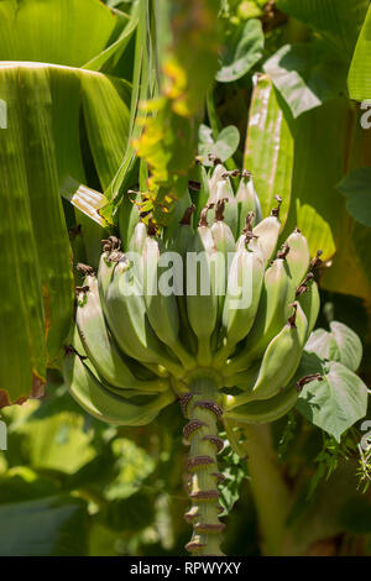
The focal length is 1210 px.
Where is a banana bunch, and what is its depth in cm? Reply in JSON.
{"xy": [194, 324], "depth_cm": 127.0}
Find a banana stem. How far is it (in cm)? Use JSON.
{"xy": [203, 466], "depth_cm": 125.7}
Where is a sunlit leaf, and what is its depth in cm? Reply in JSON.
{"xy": [270, 147], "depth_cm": 151.6}
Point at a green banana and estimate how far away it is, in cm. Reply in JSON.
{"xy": [202, 287], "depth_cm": 126.3}
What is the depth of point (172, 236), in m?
1.30
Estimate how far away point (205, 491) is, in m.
1.24
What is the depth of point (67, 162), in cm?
143.0
